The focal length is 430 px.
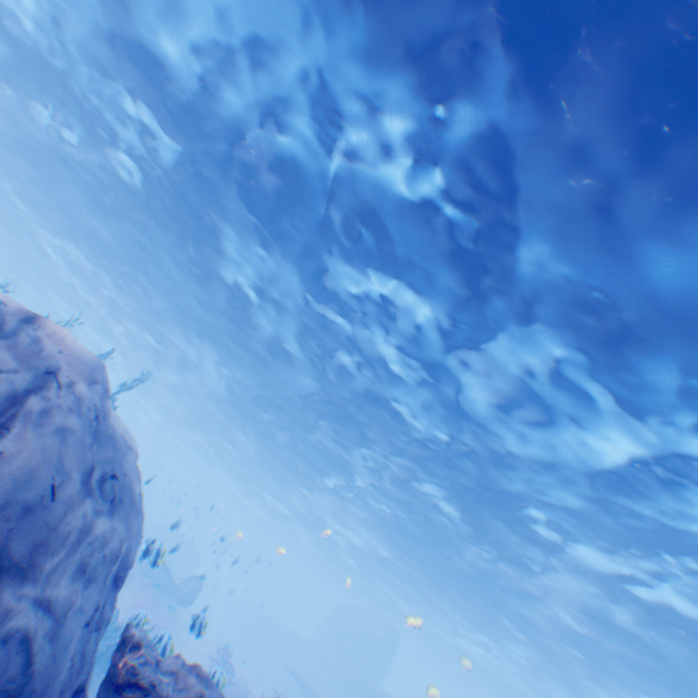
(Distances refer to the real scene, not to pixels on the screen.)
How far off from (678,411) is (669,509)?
4.04 metres

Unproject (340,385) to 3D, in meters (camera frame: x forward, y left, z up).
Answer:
(18.12, 0.41, -1.50)

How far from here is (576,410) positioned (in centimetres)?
1160

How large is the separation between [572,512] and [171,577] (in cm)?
2345

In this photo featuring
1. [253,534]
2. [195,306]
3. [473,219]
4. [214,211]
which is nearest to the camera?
[473,219]

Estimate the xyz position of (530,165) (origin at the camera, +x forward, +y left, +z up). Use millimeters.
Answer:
(7899, -3353, 3411)

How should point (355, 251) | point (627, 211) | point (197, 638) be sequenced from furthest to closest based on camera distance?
point (197, 638) > point (355, 251) > point (627, 211)

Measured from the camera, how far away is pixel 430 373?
46.1 ft

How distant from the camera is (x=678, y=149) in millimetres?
6594

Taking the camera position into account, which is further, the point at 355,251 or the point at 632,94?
the point at 355,251

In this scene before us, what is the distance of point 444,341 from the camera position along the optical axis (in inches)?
495

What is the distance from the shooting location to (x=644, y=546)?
1407cm

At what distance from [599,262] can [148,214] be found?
16.3 meters

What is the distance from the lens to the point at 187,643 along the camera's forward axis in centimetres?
2523

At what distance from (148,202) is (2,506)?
603 inches

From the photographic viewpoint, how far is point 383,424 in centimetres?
1834

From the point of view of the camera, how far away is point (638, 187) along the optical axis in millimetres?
7237

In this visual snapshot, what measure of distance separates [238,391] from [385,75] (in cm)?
2095

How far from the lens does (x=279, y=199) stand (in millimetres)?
12252

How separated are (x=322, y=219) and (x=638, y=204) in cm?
732

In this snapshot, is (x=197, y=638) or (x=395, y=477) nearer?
(x=395, y=477)

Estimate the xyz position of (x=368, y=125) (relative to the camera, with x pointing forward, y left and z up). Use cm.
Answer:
(909, -41, 487)

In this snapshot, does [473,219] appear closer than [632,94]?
No
